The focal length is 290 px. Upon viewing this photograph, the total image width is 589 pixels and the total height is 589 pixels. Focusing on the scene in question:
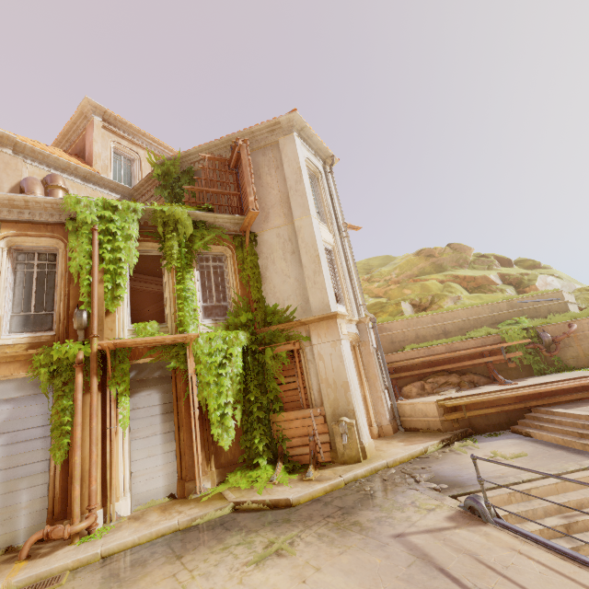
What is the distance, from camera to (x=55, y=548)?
6.50 meters

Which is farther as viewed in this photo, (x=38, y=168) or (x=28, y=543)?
(x=38, y=168)

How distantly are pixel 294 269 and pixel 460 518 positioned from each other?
8.14 meters

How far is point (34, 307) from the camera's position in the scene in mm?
8586

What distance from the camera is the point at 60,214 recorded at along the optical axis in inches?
358

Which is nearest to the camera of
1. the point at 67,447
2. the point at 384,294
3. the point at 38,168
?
the point at 67,447

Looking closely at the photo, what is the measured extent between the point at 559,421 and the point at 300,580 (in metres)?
8.50

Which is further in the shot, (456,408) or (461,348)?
(461,348)

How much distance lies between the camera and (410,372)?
1301cm

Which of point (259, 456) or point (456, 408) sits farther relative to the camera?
point (456, 408)

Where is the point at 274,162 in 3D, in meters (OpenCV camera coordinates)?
(-0.83, -5.52, 12.32)

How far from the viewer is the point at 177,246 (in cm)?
1035

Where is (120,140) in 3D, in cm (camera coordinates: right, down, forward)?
(-909, -804, 1535)

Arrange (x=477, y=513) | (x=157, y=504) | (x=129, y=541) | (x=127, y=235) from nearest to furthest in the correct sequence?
(x=477, y=513)
(x=129, y=541)
(x=157, y=504)
(x=127, y=235)

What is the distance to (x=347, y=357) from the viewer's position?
975 centimetres

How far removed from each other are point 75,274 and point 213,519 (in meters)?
7.53

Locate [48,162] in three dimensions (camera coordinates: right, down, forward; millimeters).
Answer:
(-10044, -5388, 12016)

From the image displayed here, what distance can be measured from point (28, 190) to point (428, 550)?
1479 centimetres

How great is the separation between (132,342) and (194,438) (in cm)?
332

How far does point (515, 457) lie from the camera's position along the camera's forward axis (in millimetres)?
7430

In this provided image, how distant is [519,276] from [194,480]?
25.0 m

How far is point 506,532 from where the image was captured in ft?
15.0

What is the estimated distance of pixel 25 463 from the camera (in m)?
7.33
